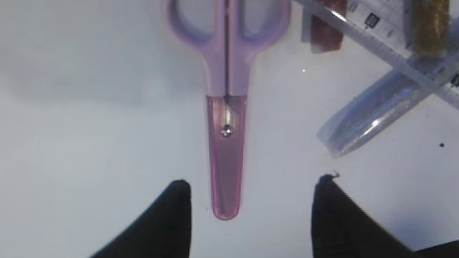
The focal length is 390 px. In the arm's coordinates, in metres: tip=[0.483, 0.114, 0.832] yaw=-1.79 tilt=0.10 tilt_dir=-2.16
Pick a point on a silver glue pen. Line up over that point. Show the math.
Silver glue pen: pixel (380, 107)
Going straight down, the gripper lands at: (238, 118)
Offset right in the image ≈ 0.065 m
Offset up in the image ≈ 0.005 m
Image right, in the arm's axes = (cos(yaw), sin(yaw)) = (cos(-1.79), sin(-1.79)) = (-0.217, -0.976)
Image up, in the arm's axes = (-sin(yaw), cos(yaw)) = (0.976, -0.217)
Move = offset right × image right + offset up × image up = 0.065 × (-0.217, -0.976) + 0.005 × (0.976, -0.217) = (-0.009, -0.065) m
Target = tip + move = (0.483, 0.114) + (-0.009, -0.065) = (0.474, 0.049) m
Distance to move = √((-0.009)² + (-0.065)²) = 0.066 m
Lined up already (within 0.02 m)? 0.066 ≥ 0.02, so no
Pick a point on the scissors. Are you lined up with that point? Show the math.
Scissors: pixel (228, 53)
Going straight down, the gripper lands at: (238, 118)
Offset right in the image ≈ -0.005 m
Offset up in the image ≈ 0.031 m
Image right, in the arm's axes = (cos(yaw), sin(yaw)) = (cos(-1.79), sin(-1.79)) = (-0.217, -0.976)
Image up, in the arm's axes = (-sin(yaw), cos(yaw)) = (0.976, -0.217)
Move = offset right × image right + offset up × image up = -0.005 × (-0.217, -0.976) + 0.031 × (0.976, -0.217) = (0.031, -0.002) m
Target = tip + move = (0.483, 0.114) + (0.031, -0.002) = (0.514, 0.112) m
Distance to move = √(0.031² + (-0.002)²) = 0.031 m
Lined up (within 0.02 m)? 0.031 ≥ 0.02, so no
